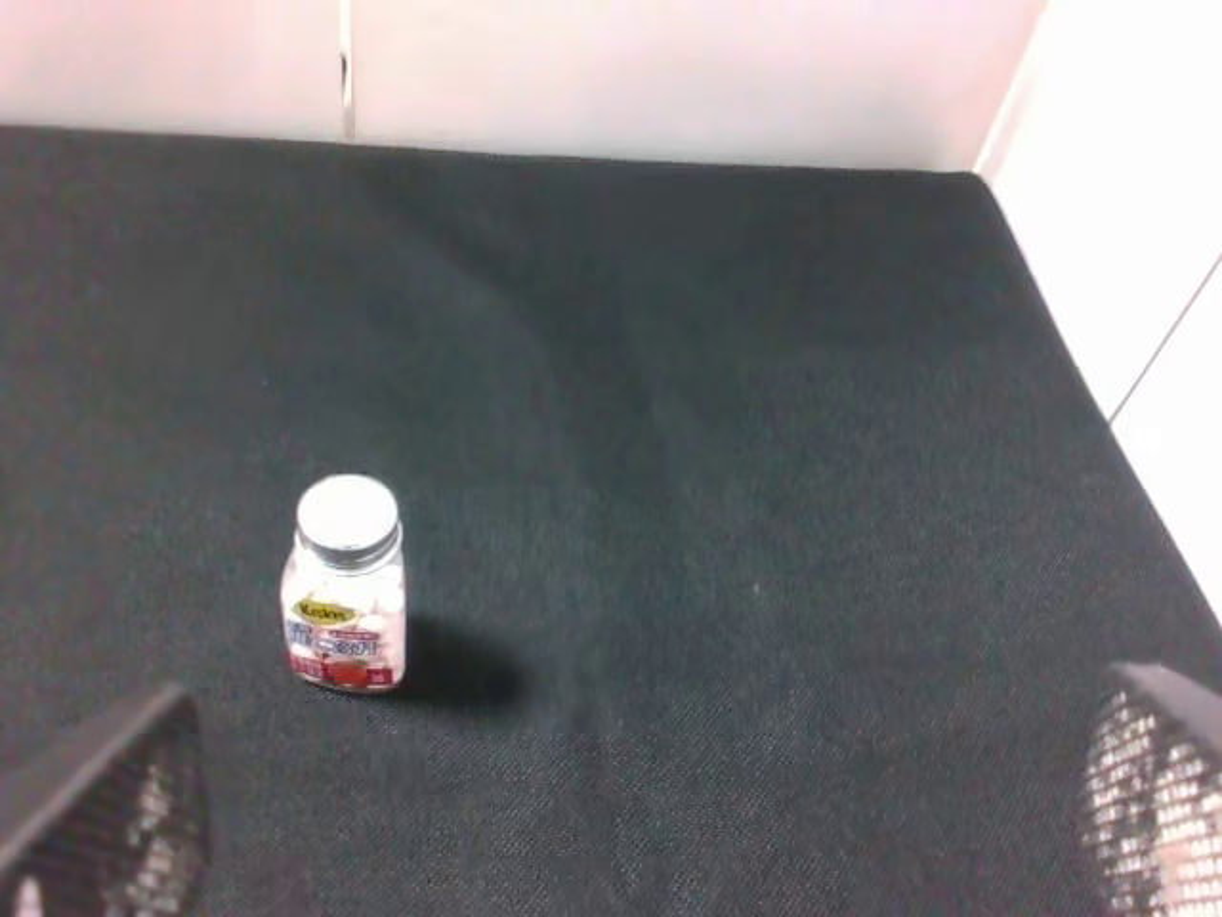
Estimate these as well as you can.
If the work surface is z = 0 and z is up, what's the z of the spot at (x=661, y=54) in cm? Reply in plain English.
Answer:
Its height is 5.9 centimeters.
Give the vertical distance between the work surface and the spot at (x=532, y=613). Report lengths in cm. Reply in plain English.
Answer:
Its height is 0.0 centimeters.
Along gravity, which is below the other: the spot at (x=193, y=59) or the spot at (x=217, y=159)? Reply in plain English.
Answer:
The spot at (x=217, y=159) is lower.
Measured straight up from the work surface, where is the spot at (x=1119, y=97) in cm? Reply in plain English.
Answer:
Its height is 9.9 centimeters.
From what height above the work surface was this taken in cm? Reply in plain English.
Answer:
It's 37.0 centimeters up.
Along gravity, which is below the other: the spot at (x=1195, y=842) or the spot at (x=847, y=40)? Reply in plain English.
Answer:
The spot at (x=847, y=40) is lower.
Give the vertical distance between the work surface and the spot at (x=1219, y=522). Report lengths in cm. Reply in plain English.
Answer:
Its height is 1.7 centimeters.
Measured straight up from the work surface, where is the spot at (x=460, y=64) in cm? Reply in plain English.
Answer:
Its height is 4.6 centimeters.
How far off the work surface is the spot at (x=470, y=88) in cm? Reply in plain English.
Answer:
It's 3.2 centimeters up.
